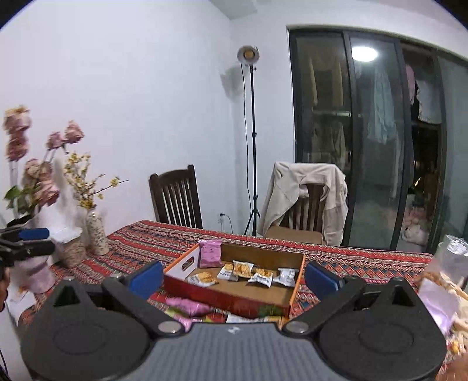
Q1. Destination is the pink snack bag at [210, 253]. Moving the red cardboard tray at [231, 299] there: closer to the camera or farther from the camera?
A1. farther

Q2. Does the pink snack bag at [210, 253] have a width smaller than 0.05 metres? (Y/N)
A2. N

